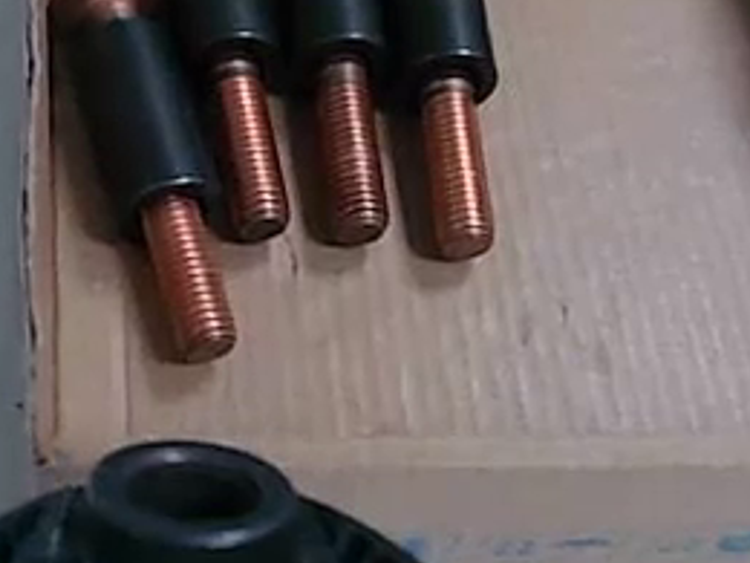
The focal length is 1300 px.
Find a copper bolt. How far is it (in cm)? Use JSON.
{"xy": [451, 119], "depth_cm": 21.6}
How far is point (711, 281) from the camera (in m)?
0.218
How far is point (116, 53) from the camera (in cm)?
21.2
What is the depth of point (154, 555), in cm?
11.4
